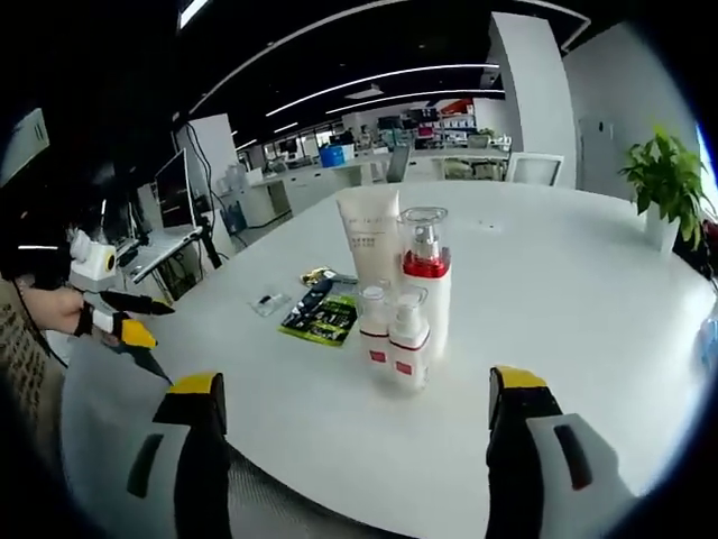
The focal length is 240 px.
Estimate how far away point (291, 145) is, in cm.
498.8
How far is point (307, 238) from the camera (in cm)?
66.0
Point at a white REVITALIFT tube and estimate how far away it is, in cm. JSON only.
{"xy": [367, 208], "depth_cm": 19.9}
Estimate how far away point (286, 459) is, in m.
0.17
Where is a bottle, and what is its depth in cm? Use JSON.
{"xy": [410, 331], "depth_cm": 16.8}
